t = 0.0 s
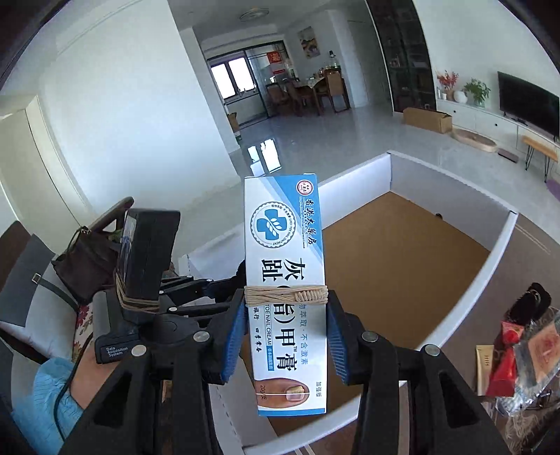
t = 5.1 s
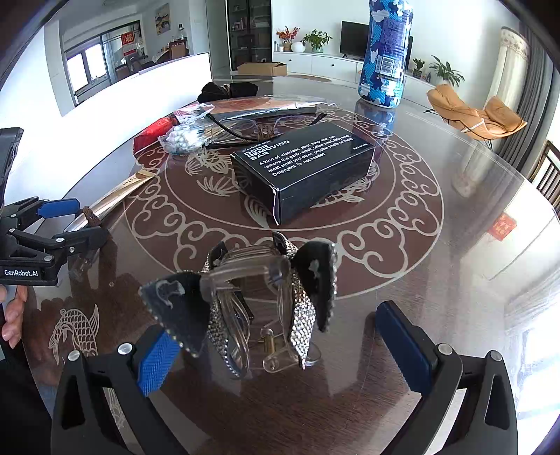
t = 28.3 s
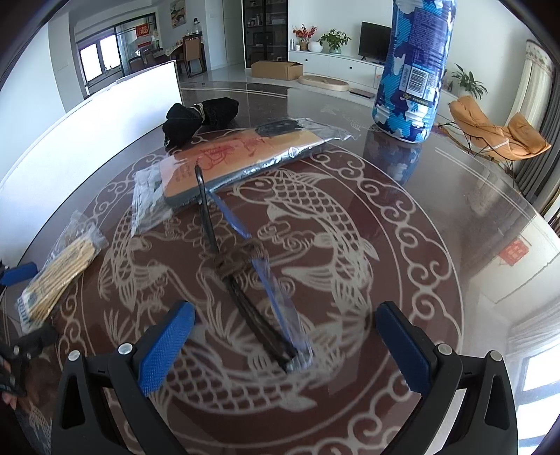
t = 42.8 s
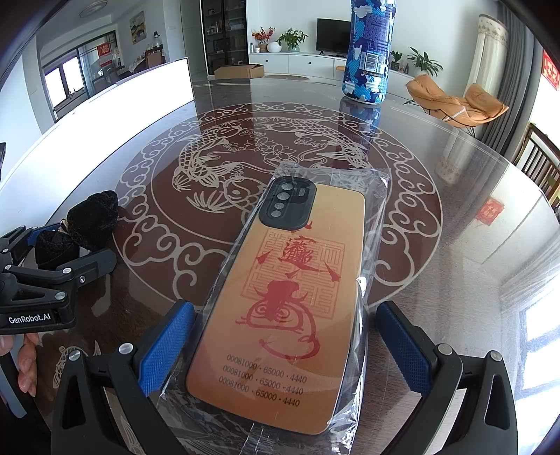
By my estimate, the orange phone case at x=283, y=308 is 0.103 m from the camera.
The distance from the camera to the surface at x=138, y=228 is 0.150 m.
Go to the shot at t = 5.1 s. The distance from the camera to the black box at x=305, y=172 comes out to 0.127 m.
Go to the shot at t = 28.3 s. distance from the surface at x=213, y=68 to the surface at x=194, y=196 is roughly 4.787 m
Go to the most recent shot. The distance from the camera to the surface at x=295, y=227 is 0.133 m.
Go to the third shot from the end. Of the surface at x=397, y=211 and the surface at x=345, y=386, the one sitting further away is the surface at x=397, y=211.
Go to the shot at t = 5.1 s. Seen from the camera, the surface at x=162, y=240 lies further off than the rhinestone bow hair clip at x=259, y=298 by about 0.023 m.
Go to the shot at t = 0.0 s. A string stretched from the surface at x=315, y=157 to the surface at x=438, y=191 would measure 2.001 m.
